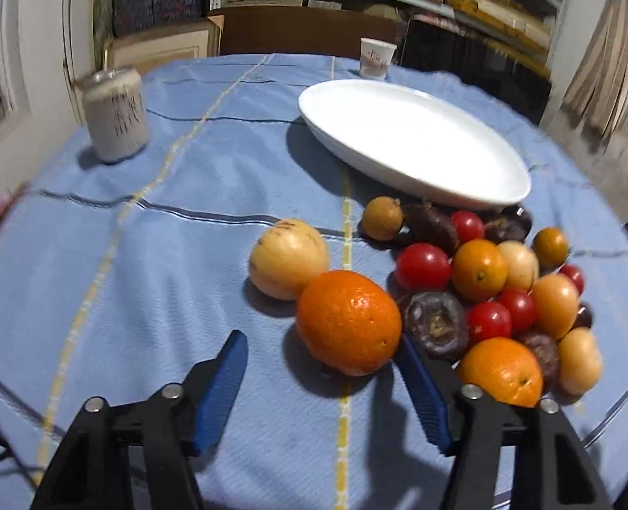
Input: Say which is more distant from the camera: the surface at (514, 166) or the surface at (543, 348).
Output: the surface at (514, 166)
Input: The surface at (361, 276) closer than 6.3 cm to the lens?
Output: no
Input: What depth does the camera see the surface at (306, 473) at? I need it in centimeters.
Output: 9.1 cm
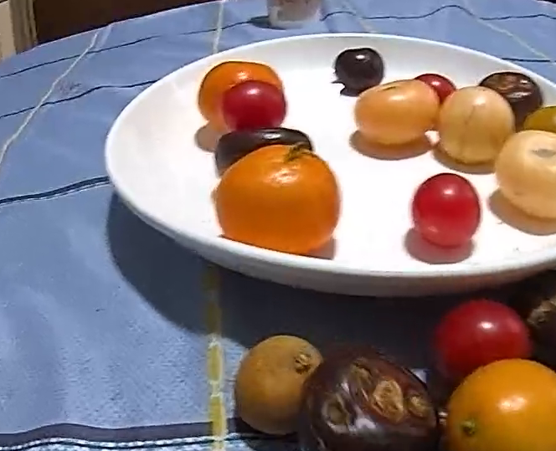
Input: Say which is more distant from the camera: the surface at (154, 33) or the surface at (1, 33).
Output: the surface at (1, 33)
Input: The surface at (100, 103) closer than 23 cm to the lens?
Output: no
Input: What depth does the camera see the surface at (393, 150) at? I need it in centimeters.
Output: 26.6 cm
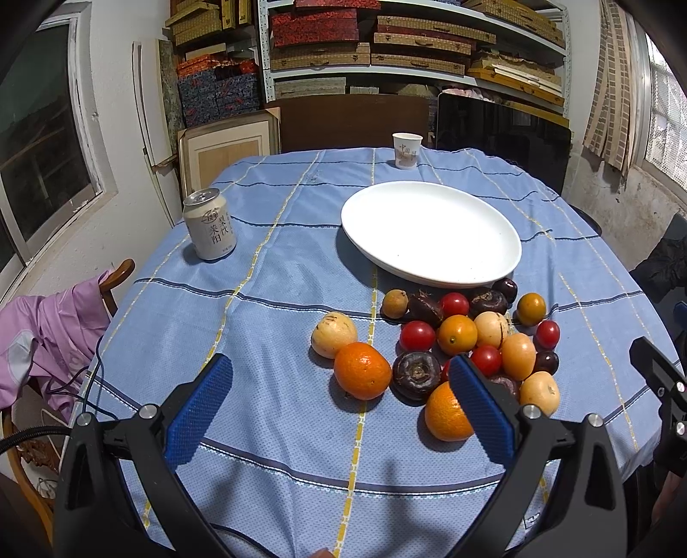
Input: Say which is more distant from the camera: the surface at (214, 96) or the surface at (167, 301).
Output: the surface at (214, 96)
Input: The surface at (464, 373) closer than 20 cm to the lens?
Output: yes
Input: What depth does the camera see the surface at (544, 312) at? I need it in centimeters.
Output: 22.2 cm
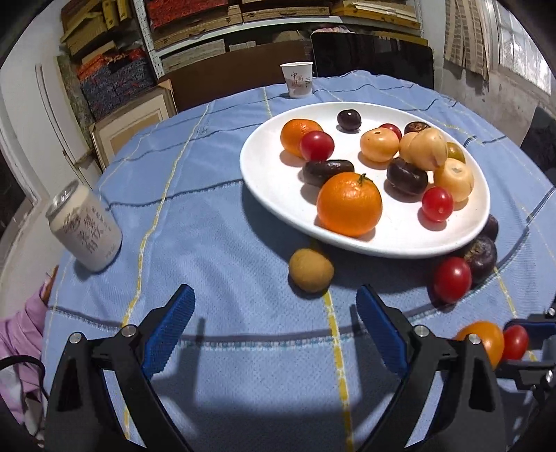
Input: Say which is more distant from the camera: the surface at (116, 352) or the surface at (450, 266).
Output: the surface at (450, 266)
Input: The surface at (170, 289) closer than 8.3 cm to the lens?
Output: no
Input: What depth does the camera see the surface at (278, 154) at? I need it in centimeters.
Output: 22.8 cm
